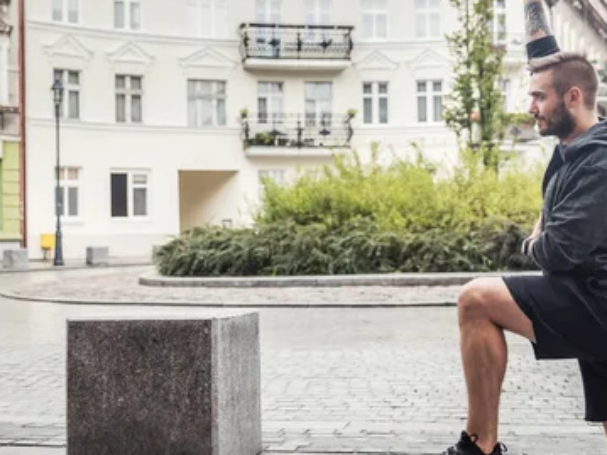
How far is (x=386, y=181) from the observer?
67.9ft

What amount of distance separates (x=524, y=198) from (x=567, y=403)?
13.5 m

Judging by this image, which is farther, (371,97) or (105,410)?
(371,97)

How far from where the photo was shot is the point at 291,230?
759 inches

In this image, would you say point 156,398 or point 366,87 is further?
point 366,87

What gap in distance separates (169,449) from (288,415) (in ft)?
6.87

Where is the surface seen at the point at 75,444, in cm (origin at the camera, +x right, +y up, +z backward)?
(-100, -95, -463)

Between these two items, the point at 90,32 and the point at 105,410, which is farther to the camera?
the point at 90,32

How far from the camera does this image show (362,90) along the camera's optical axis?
137 feet

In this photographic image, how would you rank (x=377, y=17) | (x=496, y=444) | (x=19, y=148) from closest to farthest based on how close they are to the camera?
(x=496, y=444) < (x=19, y=148) < (x=377, y=17)

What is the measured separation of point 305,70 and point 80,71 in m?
8.92

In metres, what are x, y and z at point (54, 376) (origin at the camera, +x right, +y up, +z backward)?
(-2.04, -1.22, -8.61)

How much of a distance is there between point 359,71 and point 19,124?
13.8m

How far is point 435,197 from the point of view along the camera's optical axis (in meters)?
19.9

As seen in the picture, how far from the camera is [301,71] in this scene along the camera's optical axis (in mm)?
41407

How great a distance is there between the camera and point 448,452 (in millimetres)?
4365

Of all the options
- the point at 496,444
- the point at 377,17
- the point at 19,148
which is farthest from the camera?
the point at 377,17

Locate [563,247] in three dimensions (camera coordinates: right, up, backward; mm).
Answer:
(1005, -78, -4031)

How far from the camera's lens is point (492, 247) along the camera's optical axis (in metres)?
18.1

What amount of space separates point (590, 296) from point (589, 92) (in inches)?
34.8

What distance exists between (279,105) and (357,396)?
34.7 m

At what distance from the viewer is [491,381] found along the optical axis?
13.8 feet

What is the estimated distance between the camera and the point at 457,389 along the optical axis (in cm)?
756
